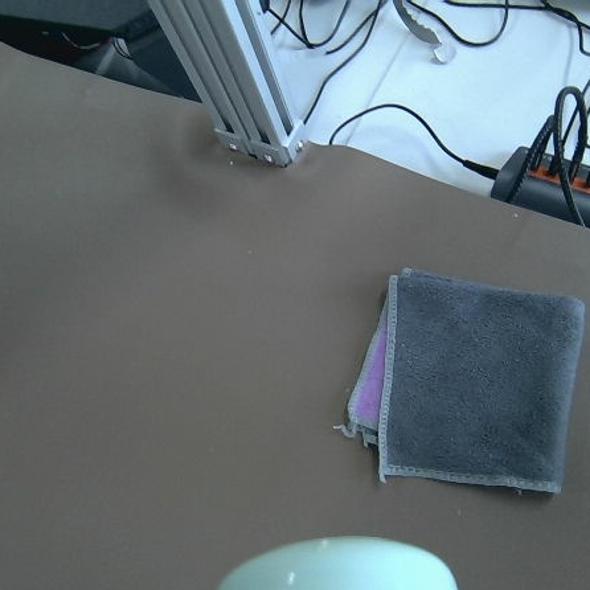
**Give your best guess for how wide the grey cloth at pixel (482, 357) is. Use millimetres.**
111

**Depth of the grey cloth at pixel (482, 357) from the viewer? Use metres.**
0.384

